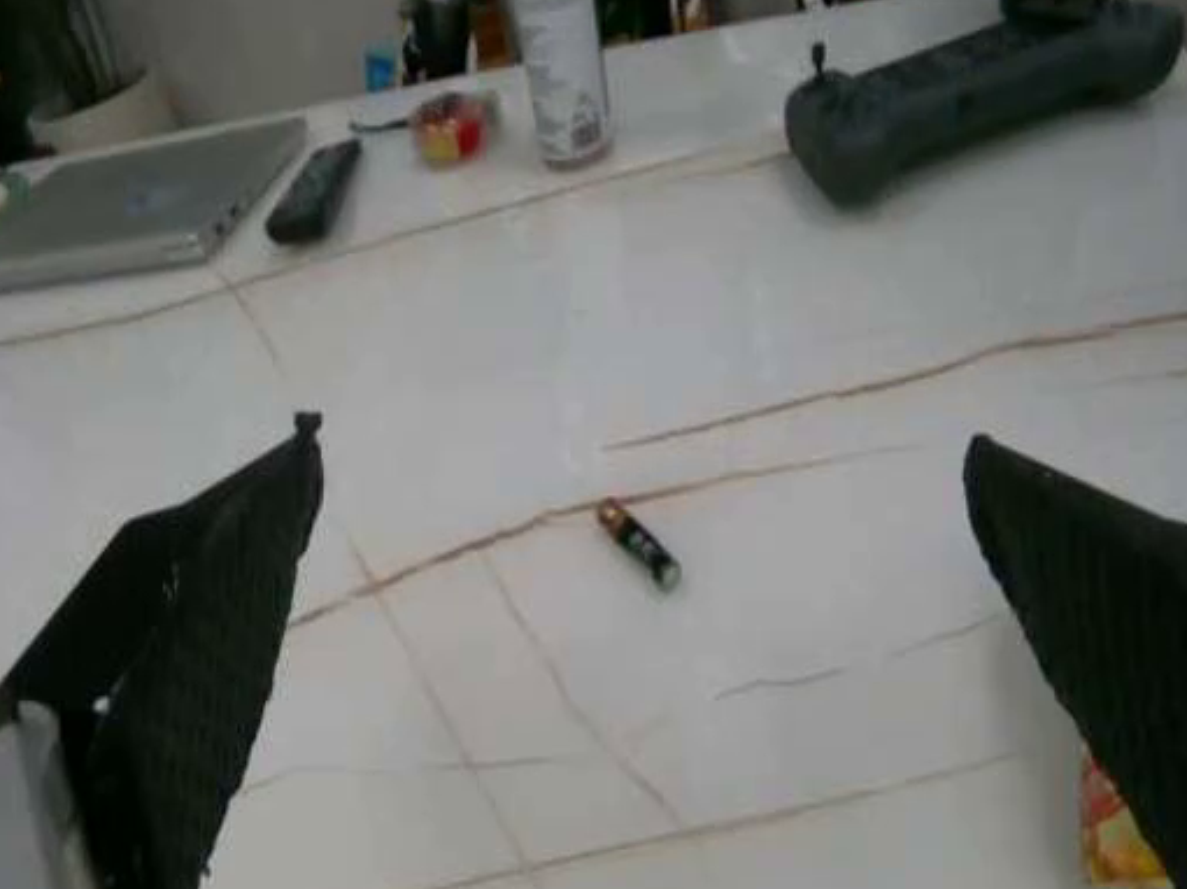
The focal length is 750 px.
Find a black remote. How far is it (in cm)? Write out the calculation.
Location: (857, 126)
Edges: (787, 133), (1169, 72)
Size in pixels = sqrt((1169 - 787)**2 + (133 - 72)**2) = 387 px
Actual size ~ 21.2 cm
Distance from the camera = focal length * actual size / size in pixels = 750 * 21.2 / 387 = 41.1 cm
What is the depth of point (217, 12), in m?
2.507
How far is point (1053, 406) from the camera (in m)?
0.304
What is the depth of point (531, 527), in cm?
32.5
